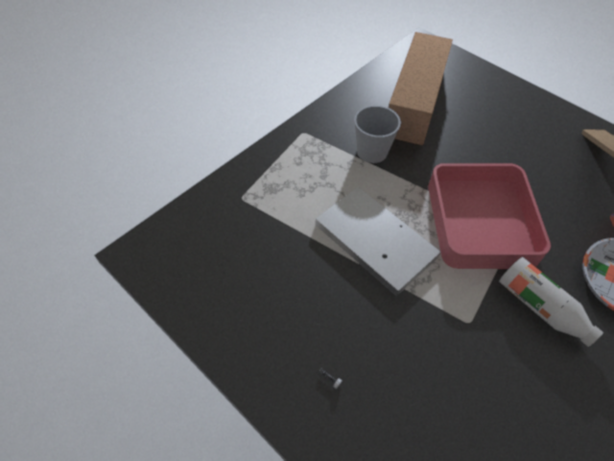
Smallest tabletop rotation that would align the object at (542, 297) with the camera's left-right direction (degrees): 51°
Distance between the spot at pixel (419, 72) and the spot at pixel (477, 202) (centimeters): 29.6 cm
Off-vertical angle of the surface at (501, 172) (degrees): 0°
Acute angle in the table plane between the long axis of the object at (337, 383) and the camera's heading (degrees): 52°
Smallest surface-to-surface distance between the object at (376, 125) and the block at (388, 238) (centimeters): 7.9 cm
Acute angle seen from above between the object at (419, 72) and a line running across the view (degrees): 71°
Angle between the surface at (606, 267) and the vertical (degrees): 90°
